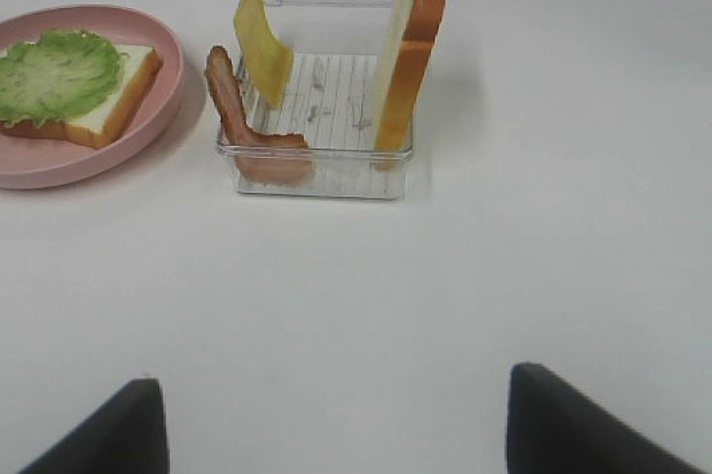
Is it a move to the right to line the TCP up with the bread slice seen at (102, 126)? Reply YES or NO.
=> NO
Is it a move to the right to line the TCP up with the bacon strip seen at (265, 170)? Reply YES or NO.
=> NO
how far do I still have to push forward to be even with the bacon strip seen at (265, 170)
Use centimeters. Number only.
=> 35.0
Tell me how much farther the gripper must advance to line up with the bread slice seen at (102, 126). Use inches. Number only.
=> 15.6
